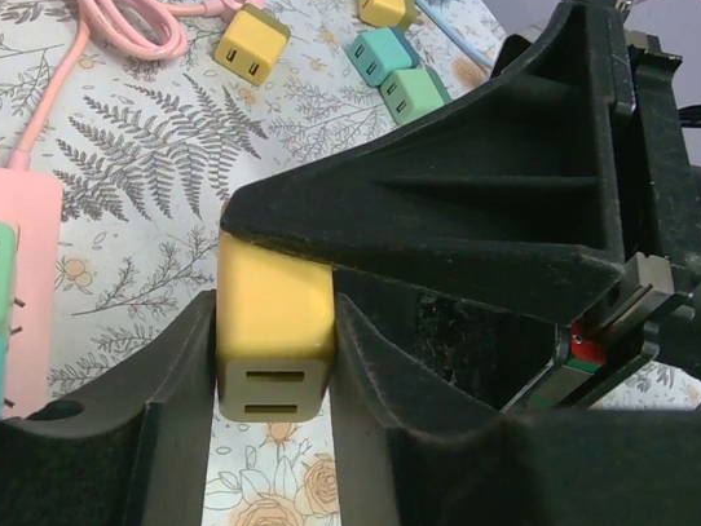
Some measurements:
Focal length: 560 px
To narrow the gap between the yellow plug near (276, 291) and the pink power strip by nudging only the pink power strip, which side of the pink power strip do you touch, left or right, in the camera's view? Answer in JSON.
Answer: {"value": "left"}
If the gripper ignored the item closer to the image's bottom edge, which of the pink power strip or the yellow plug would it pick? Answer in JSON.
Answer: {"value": "the pink power strip"}
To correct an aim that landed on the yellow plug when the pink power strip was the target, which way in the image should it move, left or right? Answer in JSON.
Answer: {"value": "left"}
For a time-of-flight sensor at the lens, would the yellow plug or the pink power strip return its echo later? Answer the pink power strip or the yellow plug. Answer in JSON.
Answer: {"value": "the pink power strip"}
